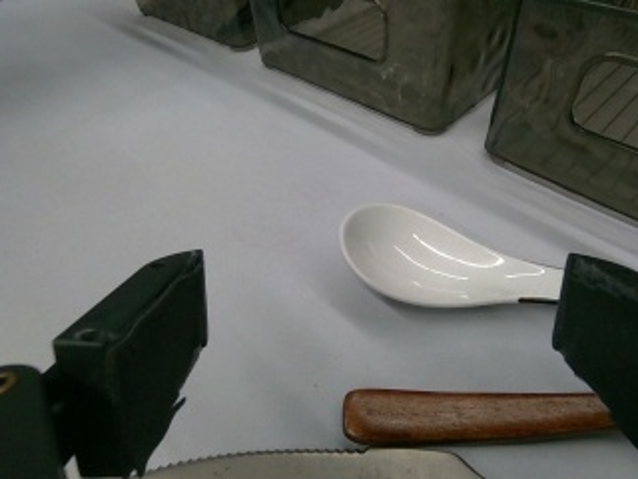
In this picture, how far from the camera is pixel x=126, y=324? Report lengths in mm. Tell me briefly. Pixel x=126, y=324 is at a depth of 66 millimeters.
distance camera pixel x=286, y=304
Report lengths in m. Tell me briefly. Looking through the camera, pixel x=286, y=304 is about 0.167 meters away.
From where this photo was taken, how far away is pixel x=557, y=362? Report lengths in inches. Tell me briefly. The range from the camera to pixel x=557, y=362 is 5.5 inches.
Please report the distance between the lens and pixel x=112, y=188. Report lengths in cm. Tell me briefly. The z-distance from the camera to pixel x=112, y=188 is 22.9 centimeters.
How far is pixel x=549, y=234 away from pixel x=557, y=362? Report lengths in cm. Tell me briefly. The direct distance between pixel x=549, y=234 and pixel x=557, y=362 works out to 5.9 centimeters.
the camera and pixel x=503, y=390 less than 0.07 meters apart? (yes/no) No
